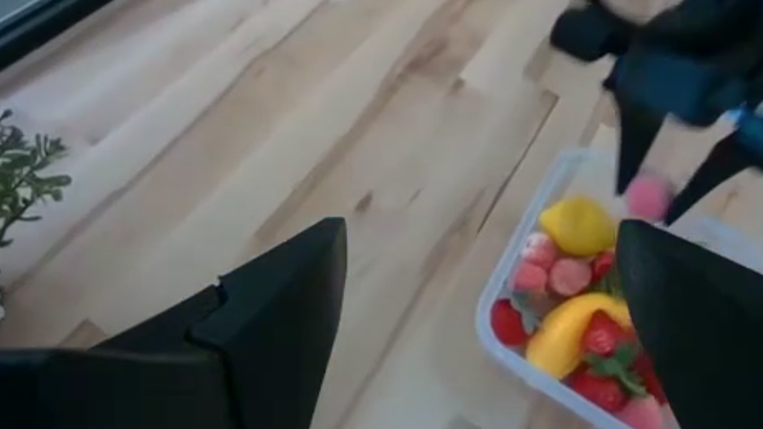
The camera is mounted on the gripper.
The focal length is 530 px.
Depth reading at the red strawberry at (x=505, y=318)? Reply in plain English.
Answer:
The camera is 360 millimetres from the red strawberry at (x=505, y=318).
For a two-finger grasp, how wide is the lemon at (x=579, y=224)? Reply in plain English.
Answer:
Somewhere near 49 millimetres.
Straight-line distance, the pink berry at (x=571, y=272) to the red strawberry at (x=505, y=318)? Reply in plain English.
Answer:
Roughly 59 millimetres.
